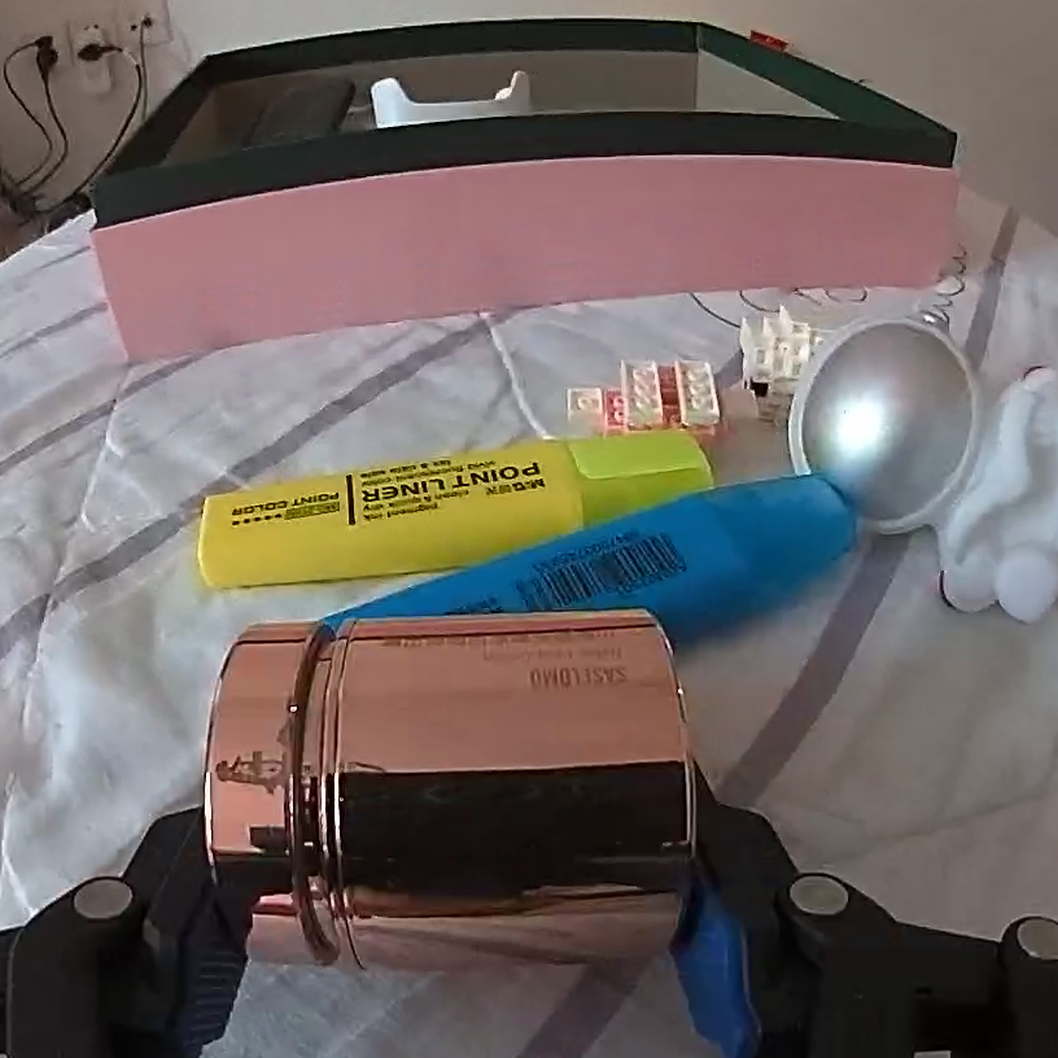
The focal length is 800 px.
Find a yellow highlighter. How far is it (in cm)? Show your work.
Position in the image: (446, 508)
Opposite edges: (196, 552), (712, 469)
Apparent size = √((712 - 196)² + (552 - 469)²) = 523 px
Real size ≈ 10.2 cm
Depth = focal length × real size / apparent size = 800 × 10.2 / 523 = 15.6 cm
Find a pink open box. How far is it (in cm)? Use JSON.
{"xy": [524, 256], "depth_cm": 22.2}
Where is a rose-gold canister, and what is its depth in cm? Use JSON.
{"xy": [453, 787], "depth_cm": 8.1}
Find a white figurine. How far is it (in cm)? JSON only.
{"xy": [1030, 502], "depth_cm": 11.4}
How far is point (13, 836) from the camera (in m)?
0.112
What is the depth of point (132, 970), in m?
0.068
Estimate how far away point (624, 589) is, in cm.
13.0
